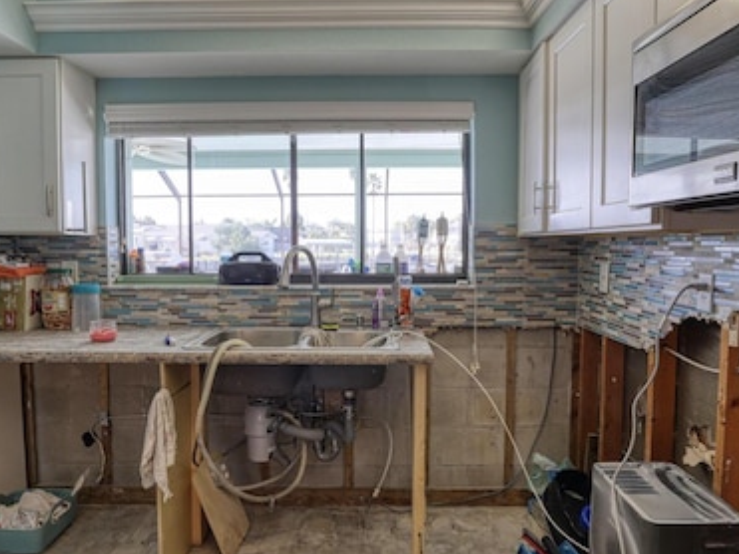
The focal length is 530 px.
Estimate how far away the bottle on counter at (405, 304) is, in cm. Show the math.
Edge pixels: (404, 274), (404, 328)
Real size ≈ 25.8 cm
Size in pixels = 328 - 274 = 54 px
Distance from the camera = focal length × real size / size in pixels = 530 × 25.8 / 54 = 253.2 cm
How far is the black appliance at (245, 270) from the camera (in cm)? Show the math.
Edge pixels: (218, 269), (279, 269)
Real size ≈ 30.6 cm
Size in pixels = 279 - 218 = 61 px
Distance from the camera = focal length × real size / size in pixels = 530 × 30.6 / 61 = 265.9 cm
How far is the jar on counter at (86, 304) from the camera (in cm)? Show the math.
Edge pixels: (85, 281), (86, 332)
Real size ≈ 24.2 cm
Size in pixels = √((86 - 85)² + (332 - 281)²) = 51 px
Distance from the camera = focal length × real size / size in pixels = 530 × 24.2 / 51 = 251.5 cm
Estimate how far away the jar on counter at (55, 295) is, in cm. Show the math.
Edge pixels: (58, 268), (55, 331)
Real size ≈ 30.2 cm
Size in pixels = √((58 - 55)² + (331 - 268)²) = 63 px
Distance from the camera = focal length × real size / size in pixels = 530 × 30.2 / 63 = 254.1 cm
